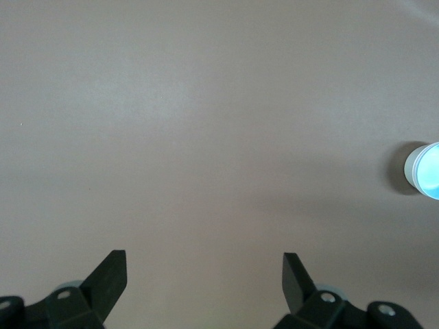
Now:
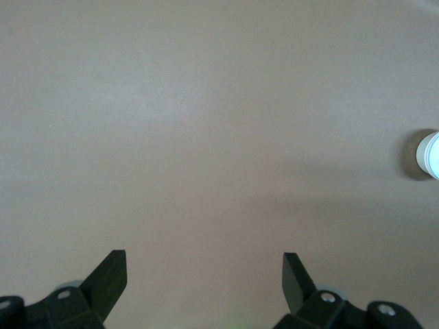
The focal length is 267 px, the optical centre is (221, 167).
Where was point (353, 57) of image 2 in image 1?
[343, 64]
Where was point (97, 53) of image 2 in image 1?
[73, 49]
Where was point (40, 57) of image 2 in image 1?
[11, 49]
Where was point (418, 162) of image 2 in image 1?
[406, 175]
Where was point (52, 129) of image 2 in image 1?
[24, 127]
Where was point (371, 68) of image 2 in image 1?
[361, 76]
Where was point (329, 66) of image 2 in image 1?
[318, 72]
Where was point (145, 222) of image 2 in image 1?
[121, 228]
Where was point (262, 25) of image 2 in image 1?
[249, 26]
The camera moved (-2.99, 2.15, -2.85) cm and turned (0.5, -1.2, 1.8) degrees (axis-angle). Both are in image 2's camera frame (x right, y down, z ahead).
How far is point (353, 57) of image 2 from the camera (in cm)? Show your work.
Match in image 1: (343, 64)
Lens distortion: small
Corrected for the turn = (343, 64) rotated by (-0.5, 1.2, -1.8) degrees = (346, 62)
Disparity in x = 346 - 353 = -7 px, too small to triangulate
Estimated depth ≈ 58.5 cm
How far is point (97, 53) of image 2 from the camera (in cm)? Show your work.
Match in image 1: (73, 49)
Lens distortion: small
Corrected for the turn = (73, 49) rotated by (-0.5, 1.2, -1.8) degrees = (77, 58)
Disparity in x = 77 - 97 = -20 px
Pixels from centre = 77 - 221 = -144 px
Depth = (focal length · move right - pixels from centre · move ahead) / disparity = (267 · (-2.99) - (-144) · (-2.85)) / (-20) = (-798.33 - 410.4) / (-20) = -1208.73 / (-20) = 60.4 cm
